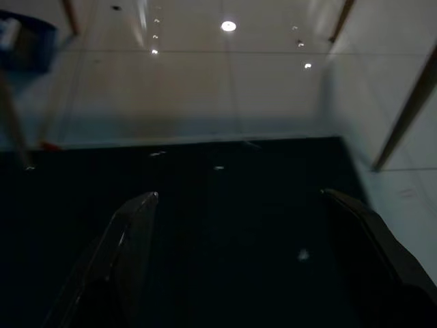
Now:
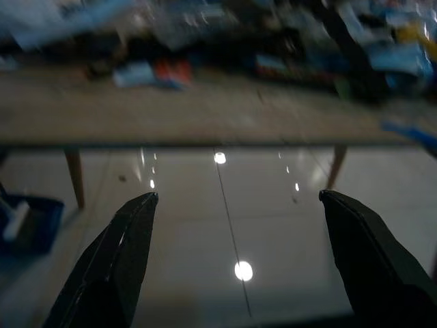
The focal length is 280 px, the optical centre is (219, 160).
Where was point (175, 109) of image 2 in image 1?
out of view
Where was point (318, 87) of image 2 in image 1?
out of view
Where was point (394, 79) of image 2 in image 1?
out of view
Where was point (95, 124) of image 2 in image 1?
out of view
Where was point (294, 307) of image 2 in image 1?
[281, 127]
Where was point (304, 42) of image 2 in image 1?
out of view
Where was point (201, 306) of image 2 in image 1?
[195, 122]
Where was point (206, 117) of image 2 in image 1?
out of view
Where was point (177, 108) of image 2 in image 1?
out of view
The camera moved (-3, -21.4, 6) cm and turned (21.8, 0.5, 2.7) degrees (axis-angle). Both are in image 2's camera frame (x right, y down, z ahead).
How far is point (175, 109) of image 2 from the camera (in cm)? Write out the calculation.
In image 1: out of view, so can't triangulate
Depth ≈ 37.3 cm
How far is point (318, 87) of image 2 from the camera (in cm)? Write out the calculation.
In image 1: out of view, so can't triangulate
Depth ≈ 42.4 cm
